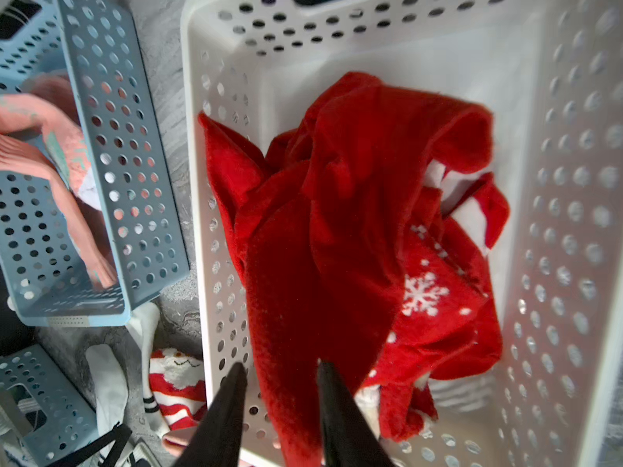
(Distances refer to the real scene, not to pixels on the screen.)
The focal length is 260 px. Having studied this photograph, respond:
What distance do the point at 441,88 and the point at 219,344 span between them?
0.776ft

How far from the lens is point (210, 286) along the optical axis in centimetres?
18.2

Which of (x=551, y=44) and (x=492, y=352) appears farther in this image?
(x=492, y=352)

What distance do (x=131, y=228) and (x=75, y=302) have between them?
154mm

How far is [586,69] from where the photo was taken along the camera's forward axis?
0.13m

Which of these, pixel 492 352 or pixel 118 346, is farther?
pixel 118 346

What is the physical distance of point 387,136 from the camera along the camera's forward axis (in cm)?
13.2

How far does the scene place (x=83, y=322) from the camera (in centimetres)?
22.9

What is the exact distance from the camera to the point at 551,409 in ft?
0.48

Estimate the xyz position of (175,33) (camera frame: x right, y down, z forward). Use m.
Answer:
(-0.134, -0.183, 0.239)

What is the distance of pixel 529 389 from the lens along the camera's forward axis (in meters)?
0.17

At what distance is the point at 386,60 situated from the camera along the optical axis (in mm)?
192

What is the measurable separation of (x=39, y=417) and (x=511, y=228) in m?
0.63

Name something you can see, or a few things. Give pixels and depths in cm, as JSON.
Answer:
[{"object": "white basket", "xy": [589, 203], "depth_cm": 12.7}, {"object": "red sock", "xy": [326, 242], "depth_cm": 13.0}]

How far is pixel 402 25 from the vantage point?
17.0 centimetres

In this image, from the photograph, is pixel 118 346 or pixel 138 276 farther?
pixel 118 346

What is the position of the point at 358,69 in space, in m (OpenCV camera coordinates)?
(0.034, -0.114, 0.198)

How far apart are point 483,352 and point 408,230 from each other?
0.13 m
